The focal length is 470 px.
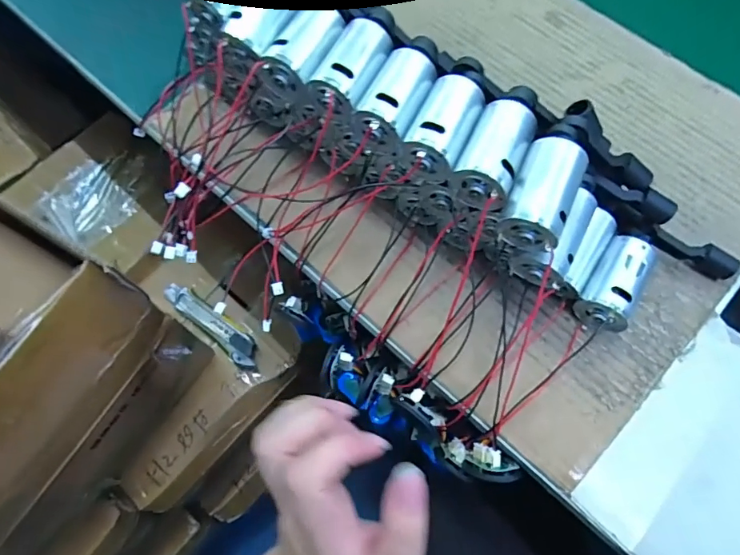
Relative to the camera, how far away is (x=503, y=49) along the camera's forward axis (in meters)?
0.420

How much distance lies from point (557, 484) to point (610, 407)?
0.202ft

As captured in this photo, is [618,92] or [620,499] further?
[618,92]

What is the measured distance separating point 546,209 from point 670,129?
0.215m

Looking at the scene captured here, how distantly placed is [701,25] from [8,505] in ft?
3.219

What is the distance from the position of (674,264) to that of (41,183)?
75.8cm

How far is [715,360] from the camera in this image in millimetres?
315

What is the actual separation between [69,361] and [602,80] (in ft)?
1.602

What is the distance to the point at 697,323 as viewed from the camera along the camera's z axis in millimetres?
325

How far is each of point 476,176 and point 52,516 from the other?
486 mm

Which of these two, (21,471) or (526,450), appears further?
(21,471)

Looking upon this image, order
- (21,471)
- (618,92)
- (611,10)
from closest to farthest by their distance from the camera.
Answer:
(21,471) < (618,92) < (611,10)

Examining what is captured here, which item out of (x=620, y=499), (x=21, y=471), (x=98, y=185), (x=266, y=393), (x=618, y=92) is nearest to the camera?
(x=620, y=499)

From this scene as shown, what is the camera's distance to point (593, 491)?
0.291 metres

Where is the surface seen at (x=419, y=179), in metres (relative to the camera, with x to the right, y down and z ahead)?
(0.031, -0.061, 0.294)

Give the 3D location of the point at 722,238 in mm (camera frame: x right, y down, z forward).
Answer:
(264, -29, 349)

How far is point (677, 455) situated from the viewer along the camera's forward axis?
0.967 feet

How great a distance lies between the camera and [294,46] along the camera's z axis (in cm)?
29.4

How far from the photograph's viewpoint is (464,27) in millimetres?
431

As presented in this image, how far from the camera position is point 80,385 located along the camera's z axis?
0.380 m

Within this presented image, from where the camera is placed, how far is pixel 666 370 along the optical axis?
1.032 ft

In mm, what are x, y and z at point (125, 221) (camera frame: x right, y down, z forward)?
(-329, -76, 647)

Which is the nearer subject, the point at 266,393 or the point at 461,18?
the point at 461,18
